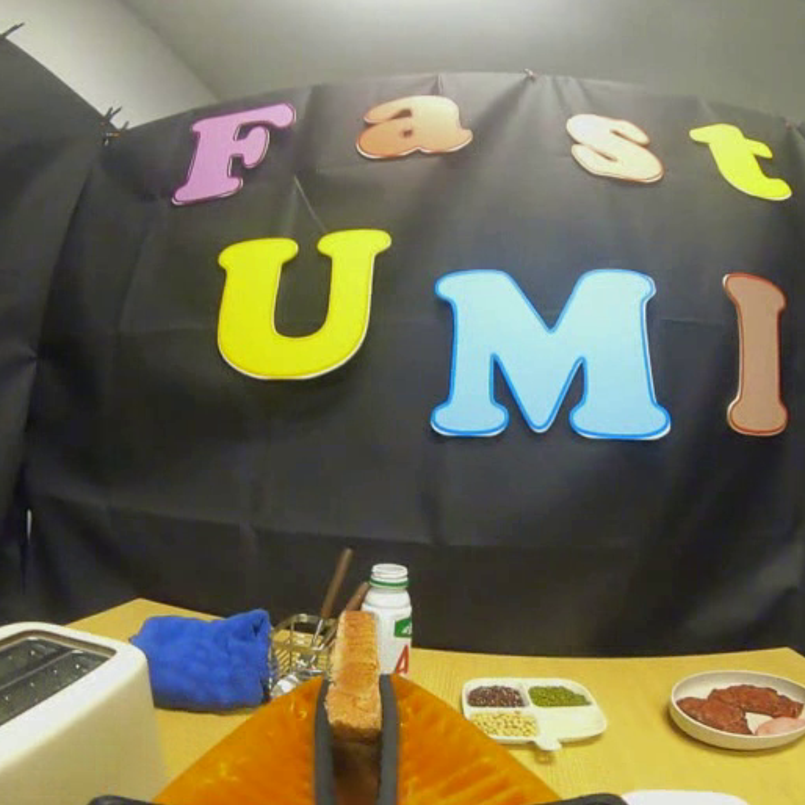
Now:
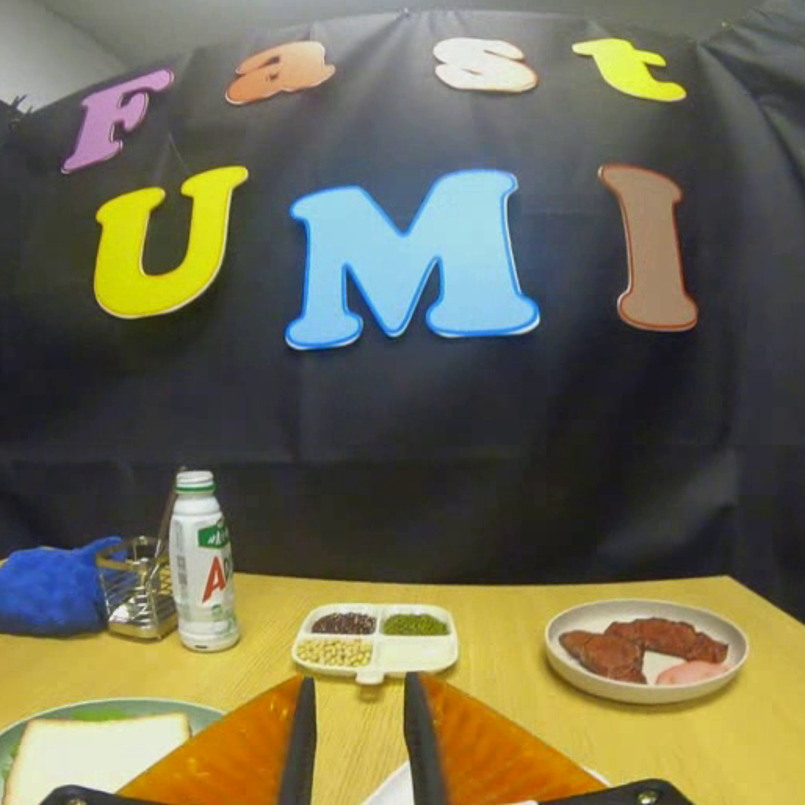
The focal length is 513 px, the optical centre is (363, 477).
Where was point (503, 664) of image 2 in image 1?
[634, 725]
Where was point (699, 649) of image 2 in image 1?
[783, 708]
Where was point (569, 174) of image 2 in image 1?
[694, 277]
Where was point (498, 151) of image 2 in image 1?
[630, 245]
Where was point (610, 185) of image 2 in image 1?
[730, 294]
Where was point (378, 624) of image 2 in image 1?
[525, 696]
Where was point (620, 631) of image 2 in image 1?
[721, 696]
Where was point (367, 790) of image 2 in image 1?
out of view
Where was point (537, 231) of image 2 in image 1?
[669, 338]
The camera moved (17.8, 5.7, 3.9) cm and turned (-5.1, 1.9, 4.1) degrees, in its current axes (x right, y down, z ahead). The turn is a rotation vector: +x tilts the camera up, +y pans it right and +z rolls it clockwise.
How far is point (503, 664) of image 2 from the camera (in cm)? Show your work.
Same point in image 1: (634, 725)
Lens distortion: too large to triangulate
Depth ≈ 43.7 cm
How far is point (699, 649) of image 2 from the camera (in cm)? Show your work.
Same point in image 1: (783, 708)
Lens distortion: too large to triangulate
Depth ≈ 37.4 cm
